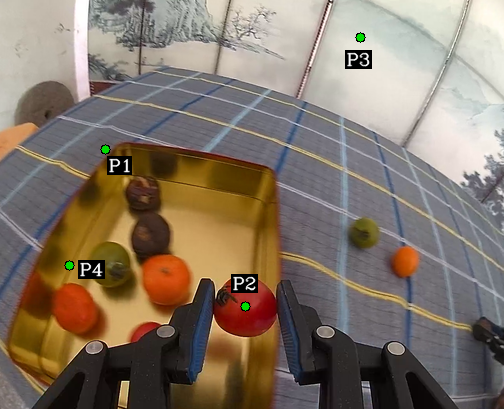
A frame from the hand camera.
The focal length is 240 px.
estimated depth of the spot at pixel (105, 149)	28.8 centimetres
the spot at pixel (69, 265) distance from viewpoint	16.2 centimetres
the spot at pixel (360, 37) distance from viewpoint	65.9 centimetres
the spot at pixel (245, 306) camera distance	10.6 centimetres
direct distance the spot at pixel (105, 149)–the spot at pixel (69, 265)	18.9 centimetres
